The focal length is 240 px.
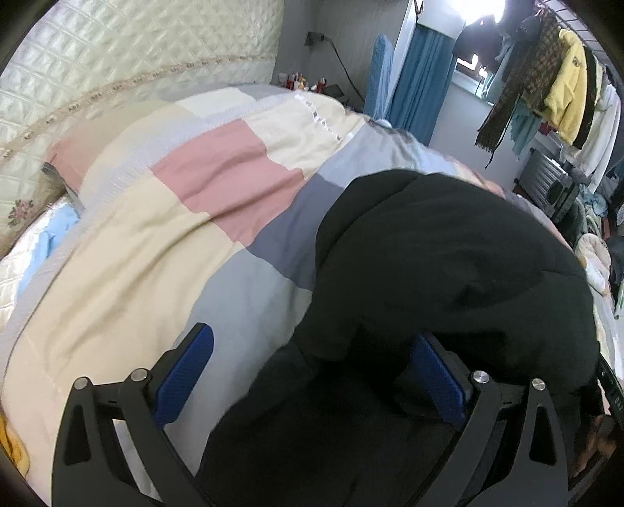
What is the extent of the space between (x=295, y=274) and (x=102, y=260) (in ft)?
0.65

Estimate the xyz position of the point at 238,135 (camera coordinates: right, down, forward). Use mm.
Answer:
(-102, -175, 307)

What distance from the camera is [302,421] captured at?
119mm

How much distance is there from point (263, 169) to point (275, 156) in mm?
47

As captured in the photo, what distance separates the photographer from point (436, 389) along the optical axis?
0.246ft

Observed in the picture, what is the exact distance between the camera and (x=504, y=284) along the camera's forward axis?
92 millimetres

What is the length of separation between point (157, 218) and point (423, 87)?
1936 mm

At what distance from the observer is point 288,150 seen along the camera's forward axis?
0.38m

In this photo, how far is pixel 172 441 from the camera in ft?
0.34

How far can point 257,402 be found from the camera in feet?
0.40

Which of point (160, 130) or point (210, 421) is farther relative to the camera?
point (160, 130)

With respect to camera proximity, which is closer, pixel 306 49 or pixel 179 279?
pixel 179 279

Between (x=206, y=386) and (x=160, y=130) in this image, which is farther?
(x=160, y=130)

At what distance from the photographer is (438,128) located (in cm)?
156.5

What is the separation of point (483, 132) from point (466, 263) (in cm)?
132.9

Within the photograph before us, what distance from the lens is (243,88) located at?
429 mm

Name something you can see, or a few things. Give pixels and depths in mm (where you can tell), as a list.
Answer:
- patchwork quilt (163, 234): 208 mm
- quilted headboard (117, 58)
- black puffer jacket (448, 249): 116 mm

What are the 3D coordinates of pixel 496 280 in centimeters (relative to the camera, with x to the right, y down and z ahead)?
(9.6, 1.3, 9.5)
